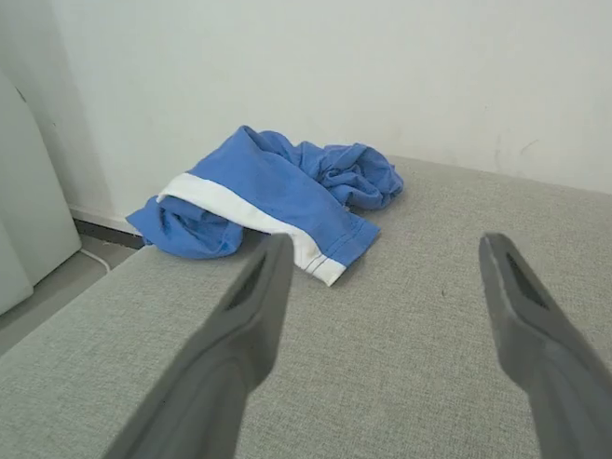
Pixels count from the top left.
Give me the direct distance from the surface at <256, 357> to the surface at <134, 5>. Measure in metres.
Answer:
0.808
depth of the surface at <134, 5>
Measure in metres.
Answer:
0.757
In this picture, how far from the camera is the surface at <321, 324>? Measure in metres.
Answer:
0.300
Of the surface at <540, 164> and the surface at <183, 242>, which sits deeper in the scene?
Answer:
surface at <540, 164>
